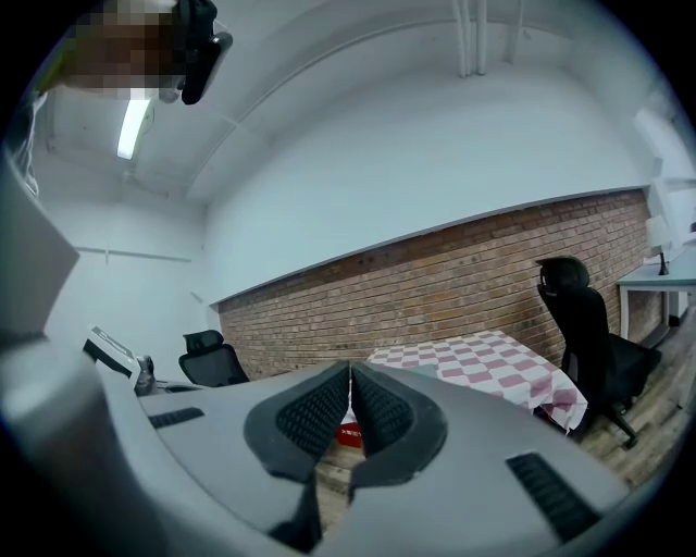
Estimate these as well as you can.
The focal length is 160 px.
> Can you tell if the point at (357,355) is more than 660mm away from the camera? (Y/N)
Y
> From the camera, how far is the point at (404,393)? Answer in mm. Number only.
64
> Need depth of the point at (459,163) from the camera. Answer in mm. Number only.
785
